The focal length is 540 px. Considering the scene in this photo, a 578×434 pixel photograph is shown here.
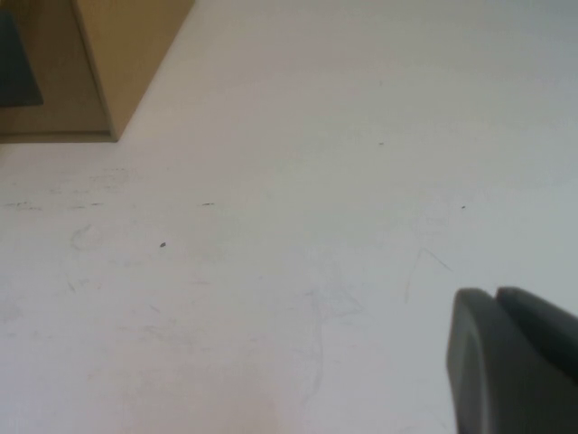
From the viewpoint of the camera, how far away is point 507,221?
0.328m

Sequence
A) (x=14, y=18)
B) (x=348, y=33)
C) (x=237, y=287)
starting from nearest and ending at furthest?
(x=237, y=287), (x=14, y=18), (x=348, y=33)

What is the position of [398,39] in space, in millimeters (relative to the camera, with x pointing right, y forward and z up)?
(117, 551, 185)

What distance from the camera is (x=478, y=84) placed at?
46.2 cm

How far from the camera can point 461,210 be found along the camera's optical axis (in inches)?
13.40

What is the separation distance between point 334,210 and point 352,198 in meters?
0.017

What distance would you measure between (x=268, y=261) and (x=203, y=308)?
48 millimetres

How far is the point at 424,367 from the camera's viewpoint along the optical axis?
257 millimetres

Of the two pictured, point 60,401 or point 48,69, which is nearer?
point 60,401

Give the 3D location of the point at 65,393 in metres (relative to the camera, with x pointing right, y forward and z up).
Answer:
(-0.104, 0.265, -0.082)

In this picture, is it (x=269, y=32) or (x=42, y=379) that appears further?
(x=269, y=32)

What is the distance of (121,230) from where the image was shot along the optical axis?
1.177ft

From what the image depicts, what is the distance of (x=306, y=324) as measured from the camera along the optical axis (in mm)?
283

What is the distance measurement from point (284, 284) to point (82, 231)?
14.7 cm

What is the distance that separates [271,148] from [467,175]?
14.4 centimetres

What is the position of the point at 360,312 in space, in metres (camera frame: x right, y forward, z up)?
(0.041, 0.285, -0.047)

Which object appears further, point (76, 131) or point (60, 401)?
point (76, 131)

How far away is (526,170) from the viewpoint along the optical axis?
36.5cm

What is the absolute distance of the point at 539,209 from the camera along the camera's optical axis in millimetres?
334

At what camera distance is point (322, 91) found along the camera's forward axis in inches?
18.95

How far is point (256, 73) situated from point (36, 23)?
0.657 ft

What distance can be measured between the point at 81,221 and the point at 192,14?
0.392 meters

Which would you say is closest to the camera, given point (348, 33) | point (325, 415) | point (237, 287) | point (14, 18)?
point (325, 415)
